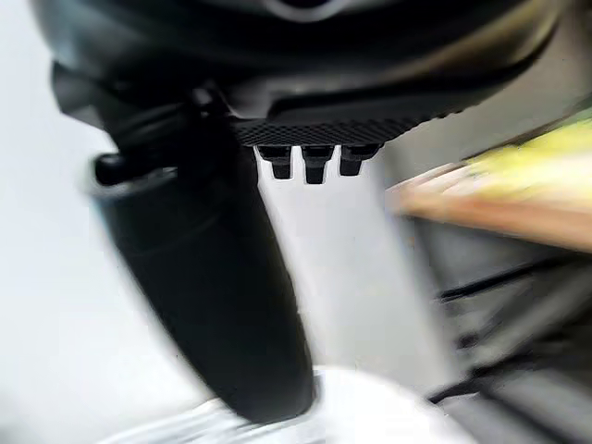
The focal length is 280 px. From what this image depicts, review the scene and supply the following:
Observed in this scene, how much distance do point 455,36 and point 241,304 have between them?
0.065 meters

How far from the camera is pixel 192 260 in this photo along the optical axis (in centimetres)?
5.7

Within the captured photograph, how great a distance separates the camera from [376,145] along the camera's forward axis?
9.3 centimetres

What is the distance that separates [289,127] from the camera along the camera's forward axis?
0.215 ft

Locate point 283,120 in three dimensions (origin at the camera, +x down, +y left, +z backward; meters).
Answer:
(-0.024, 0.003, -0.061)

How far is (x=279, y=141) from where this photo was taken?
7.5cm

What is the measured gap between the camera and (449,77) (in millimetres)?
51

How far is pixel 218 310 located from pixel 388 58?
0.061m

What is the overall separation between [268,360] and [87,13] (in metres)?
0.081

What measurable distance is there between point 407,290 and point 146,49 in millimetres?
919

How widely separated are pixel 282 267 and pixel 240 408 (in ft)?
0.157

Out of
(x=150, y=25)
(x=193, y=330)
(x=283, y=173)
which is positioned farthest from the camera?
(x=283, y=173)

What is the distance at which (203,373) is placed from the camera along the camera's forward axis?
0.242ft

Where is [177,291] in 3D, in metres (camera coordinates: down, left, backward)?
(0.013, 0.025, -0.060)

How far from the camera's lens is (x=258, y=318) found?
2.70 inches

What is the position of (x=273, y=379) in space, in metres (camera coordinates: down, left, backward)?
(0.043, 0.006, -0.081)

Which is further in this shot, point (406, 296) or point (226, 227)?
point (406, 296)

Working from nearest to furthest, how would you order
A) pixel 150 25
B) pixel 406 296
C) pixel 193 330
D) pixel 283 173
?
1. pixel 150 25
2. pixel 193 330
3. pixel 283 173
4. pixel 406 296

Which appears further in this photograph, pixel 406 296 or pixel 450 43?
pixel 406 296

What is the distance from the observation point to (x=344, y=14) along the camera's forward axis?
45mm

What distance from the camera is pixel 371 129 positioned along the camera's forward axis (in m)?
0.069
